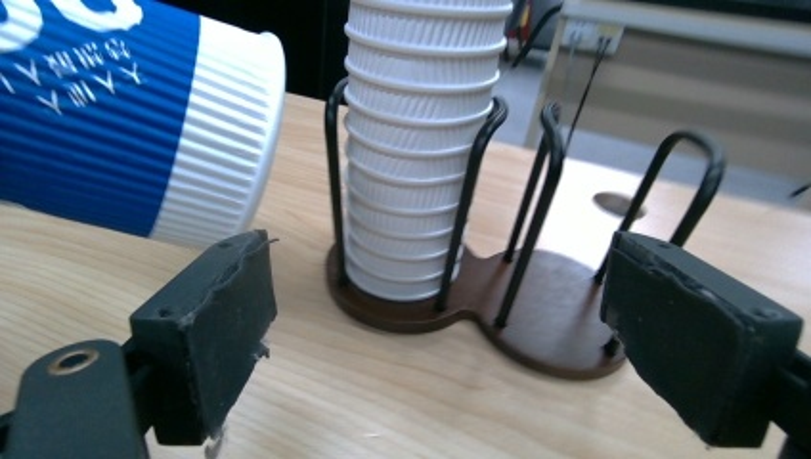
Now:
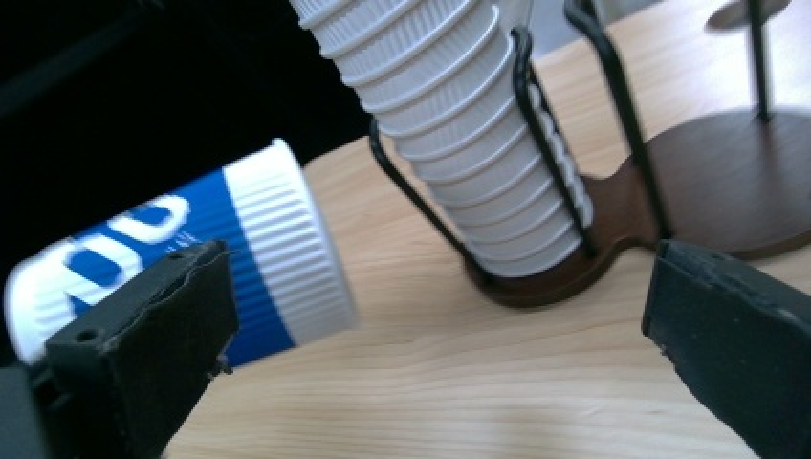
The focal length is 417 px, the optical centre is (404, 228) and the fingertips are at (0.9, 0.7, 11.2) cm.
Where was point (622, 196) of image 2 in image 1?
[485, 277]
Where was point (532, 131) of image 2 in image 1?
[465, 182]
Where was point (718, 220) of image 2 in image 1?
[538, 334]
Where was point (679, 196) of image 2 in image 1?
[522, 301]
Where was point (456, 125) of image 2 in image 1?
[414, 135]
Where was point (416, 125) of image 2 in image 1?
[382, 110]
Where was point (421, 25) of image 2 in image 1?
[447, 37]
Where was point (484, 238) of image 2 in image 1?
[364, 242]
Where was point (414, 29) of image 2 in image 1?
[440, 35]
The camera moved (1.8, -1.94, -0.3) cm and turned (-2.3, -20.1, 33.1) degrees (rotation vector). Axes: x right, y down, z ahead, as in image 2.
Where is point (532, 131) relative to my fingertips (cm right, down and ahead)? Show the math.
Same point in image 1: (465, 182)
Lens distortion: small
With the camera's turn undone = (465, 182) rotated by (2.3, 20.1, -33.1) degrees = (575, 87)
Parallax in y = 87 - 131 = -44 px
Pixels from centre = 87 - 228 = -141 px
Depth = (focal length * move down - pixels from centre * move ahead) / parallax = (417 * (-1.94) - (-141) * (-0.3)) / (-44) = (-808.98 - 42.3) / (-44) = -851.28 / (-44) = 19.3 cm
Right of the camera = (x - centre x) * depth / focal length = (532 - 404) * 19.3 / 417 = 5.9 cm
Down from the camera = (y - centre y) * depth / focal length = (131 - 228) * 19.3 / 417 = -4.5 cm
Offset = (right, down, depth) - fingertips = (5.9, -4.5, 19.3) - (0.9, 0.7, 11.2) = (5.0, -5.2, 8.1) cm
Would closing now pinch that exact spot? no
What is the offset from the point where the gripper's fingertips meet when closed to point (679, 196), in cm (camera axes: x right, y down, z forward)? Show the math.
Same point in image 1: (522, 301)
Lens distortion: small, but the parallax is too slight for a reliable depth
Depth ~ 22.7 cm
Right of the camera ~ 15.2 cm
Down from the camera ~ -1.8 cm
Offset = (right, down, depth) - fingertips = (15.2, -1.8, 22.7) - (0.9, 0.7, 11.2) = (14.3, -2.5, 11.5) cm
Would closing now pinch that exact spot? no
